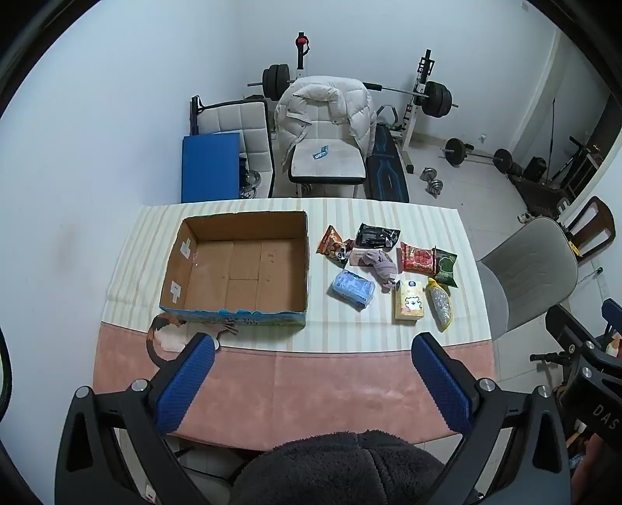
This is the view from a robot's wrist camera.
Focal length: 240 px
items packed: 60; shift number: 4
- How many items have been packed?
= 60 items
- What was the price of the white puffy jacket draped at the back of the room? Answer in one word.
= Unknown
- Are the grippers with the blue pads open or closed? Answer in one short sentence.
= The grippers are open.
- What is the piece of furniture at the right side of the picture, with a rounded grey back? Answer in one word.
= Chair
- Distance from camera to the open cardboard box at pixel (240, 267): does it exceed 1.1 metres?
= no
